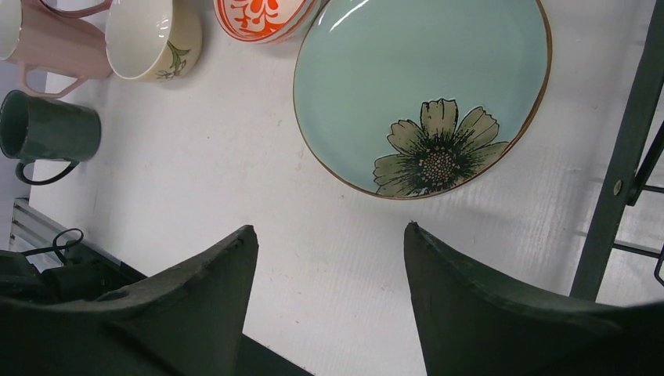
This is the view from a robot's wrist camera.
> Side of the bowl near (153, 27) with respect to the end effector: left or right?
From what I can see, left.
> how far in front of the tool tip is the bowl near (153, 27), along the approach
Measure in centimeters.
Around 33 centimeters to go.
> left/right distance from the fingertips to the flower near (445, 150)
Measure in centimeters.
It comes to 9 centimeters right.
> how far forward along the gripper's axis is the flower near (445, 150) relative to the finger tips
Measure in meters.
Approximately 0.11 meters.
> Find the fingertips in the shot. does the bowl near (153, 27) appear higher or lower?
The bowl near (153, 27) is higher in the shot.
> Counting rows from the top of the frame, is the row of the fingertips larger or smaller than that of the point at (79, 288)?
The row number is smaller for the fingertips.
